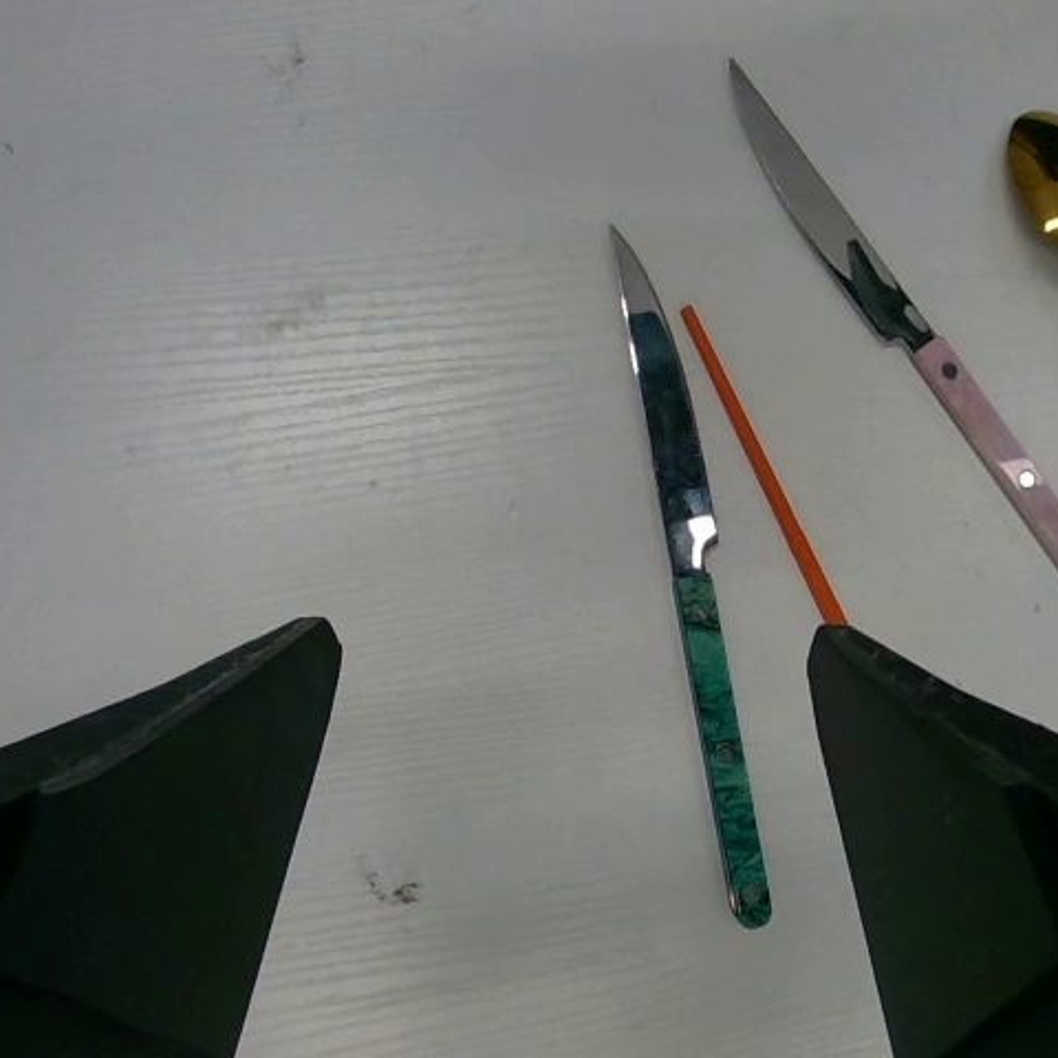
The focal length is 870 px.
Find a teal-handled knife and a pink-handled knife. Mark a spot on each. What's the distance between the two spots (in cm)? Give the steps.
Teal-handled knife: at (684, 490), depth ≈ 28.5 cm
Pink-handled knife: at (801, 188), depth ≈ 29.9 cm
Gap across the image ≈ 11.4 cm
Depth gap = 29.9 − 28.5 = 1.4 cm
Straight-line distance = √(gap across the image² + depth gap²) = √(11.4² + 1.4²) = 11.5 cm
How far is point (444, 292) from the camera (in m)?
0.285
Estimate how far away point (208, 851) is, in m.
0.103
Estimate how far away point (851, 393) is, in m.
0.297
